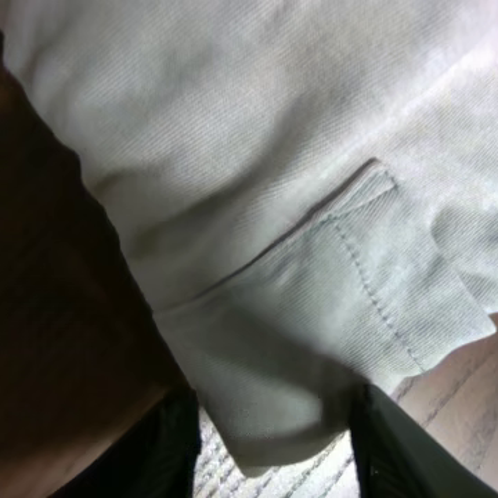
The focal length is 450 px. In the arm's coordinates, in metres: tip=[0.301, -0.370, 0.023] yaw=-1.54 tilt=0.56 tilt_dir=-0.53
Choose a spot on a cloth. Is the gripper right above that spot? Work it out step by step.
Cloth: at (367, 161)
Going straight down, the gripper lands at: (272, 408)
Error right in the picture ≈ 0.011 m
Error up in the picture ≈ 0.050 m
Picture right, in the arm's axes = (cos(yaw), sin(yaw)) = (cos(-1.54), sin(-1.54)) = (0.031, -1.000)
Picture up, in the arm's axes = (-sin(yaw), cos(yaw)) = (1.000, 0.031)
Move = error right × picture right + error up × picture up = 0.011 × (0.031, -1.000) + 0.050 × (1.000, 0.031) = (0.050, -0.009) m
Goal = tip + move = (0.301, -0.370) + (0.050, -0.009) = (0.351, -0.379) m
Length of the move = √(0.050² + (-0.009)²) = 0.051 m
Lined up (within 0.02 m)? 0.051 ≥ 0.02, so no
